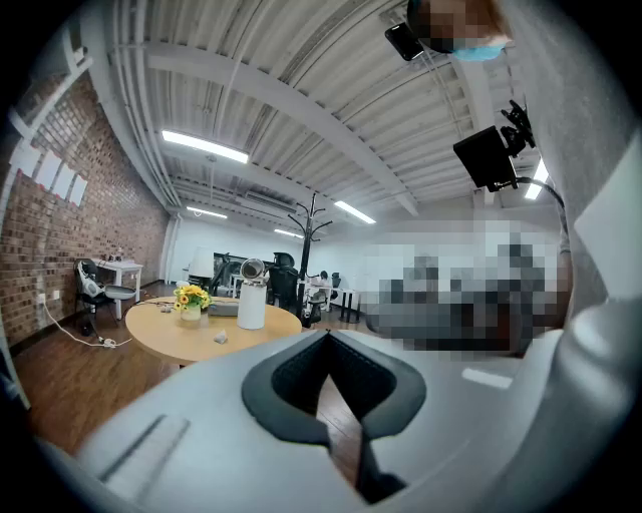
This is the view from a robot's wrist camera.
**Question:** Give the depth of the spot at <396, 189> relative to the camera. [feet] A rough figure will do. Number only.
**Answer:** 8

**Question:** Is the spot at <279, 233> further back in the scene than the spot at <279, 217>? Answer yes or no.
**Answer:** yes

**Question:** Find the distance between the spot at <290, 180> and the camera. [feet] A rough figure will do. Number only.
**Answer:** 10

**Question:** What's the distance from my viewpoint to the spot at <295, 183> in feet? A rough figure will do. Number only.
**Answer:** 10

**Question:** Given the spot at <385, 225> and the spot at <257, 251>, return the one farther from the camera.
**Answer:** spot at <257, 251>

